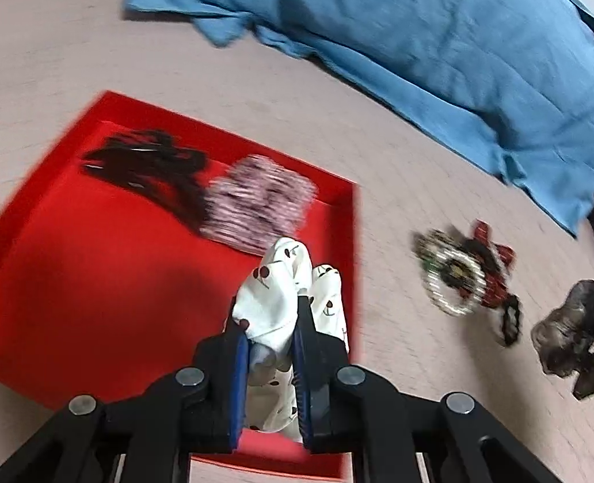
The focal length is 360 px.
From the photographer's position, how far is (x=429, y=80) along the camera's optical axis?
49.3 centimetres

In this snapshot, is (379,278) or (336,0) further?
(336,0)

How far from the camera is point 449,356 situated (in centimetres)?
28.6

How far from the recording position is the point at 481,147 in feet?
1.767

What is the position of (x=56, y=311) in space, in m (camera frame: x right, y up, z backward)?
(-0.141, -0.044, -0.172)

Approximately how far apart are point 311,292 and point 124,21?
461 millimetres

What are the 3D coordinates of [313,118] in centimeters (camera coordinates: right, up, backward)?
(2.1, 14.4, -39.8)

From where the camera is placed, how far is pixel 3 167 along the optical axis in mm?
202

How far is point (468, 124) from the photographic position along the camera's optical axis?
0.526 m

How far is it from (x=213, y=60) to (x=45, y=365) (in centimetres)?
38.0

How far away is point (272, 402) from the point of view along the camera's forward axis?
0.111 meters

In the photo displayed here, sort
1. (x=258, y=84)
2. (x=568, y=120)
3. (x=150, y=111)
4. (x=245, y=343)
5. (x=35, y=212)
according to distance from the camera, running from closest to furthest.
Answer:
(x=245, y=343), (x=35, y=212), (x=150, y=111), (x=258, y=84), (x=568, y=120)

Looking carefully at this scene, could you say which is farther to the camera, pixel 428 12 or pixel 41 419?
pixel 428 12

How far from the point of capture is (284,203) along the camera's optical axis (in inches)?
10.31

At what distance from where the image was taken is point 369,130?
1.419ft

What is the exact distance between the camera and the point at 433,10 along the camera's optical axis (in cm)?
41.9

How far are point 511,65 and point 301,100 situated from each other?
36.3 centimetres

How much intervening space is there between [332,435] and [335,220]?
9.59 inches

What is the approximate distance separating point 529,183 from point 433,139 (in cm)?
24.2

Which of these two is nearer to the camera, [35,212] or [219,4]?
[35,212]

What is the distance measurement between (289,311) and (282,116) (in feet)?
1.033

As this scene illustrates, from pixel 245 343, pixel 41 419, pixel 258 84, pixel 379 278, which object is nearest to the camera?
pixel 245 343

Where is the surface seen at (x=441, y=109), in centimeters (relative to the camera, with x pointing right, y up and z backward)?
(23.8, 20.9, -51.0)
